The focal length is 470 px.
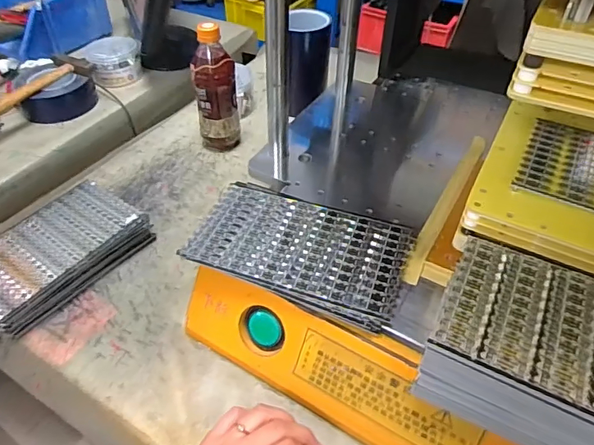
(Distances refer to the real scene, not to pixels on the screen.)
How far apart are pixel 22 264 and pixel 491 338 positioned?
0.486 meters

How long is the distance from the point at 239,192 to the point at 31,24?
0.710 m

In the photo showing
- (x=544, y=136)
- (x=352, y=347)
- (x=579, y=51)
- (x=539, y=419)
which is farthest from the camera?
(x=544, y=136)

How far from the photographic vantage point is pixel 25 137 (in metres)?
0.767

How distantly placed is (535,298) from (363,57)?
52.5 cm

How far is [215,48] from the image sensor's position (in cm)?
64.6

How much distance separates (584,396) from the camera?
0.304 meters

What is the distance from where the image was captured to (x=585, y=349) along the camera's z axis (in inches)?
12.89

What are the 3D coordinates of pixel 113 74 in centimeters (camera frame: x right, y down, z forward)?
(-35.7, -28.8, 87.7)

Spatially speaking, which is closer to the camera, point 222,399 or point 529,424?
point 529,424

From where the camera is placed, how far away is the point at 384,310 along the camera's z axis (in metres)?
0.413

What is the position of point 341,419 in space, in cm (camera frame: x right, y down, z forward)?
(3.9, 17.7, 43.3)

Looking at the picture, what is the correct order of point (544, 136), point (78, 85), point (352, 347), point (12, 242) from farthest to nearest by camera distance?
point (78, 85)
point (12, 242)
point (544, 136)
point (352, 347)

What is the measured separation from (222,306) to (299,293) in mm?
92

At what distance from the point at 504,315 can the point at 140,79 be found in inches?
31.44

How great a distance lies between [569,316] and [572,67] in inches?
6.67

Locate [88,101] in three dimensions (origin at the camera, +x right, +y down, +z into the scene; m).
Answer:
(-0.389, -0.225, 0.837)

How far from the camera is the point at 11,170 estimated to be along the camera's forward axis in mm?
709

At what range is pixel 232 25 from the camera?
1016mm

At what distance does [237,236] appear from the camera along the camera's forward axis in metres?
0.467

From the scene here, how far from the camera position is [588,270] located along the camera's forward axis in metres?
0.382

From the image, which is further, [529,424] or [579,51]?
[529,424]

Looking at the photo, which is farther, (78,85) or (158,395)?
(78,85)
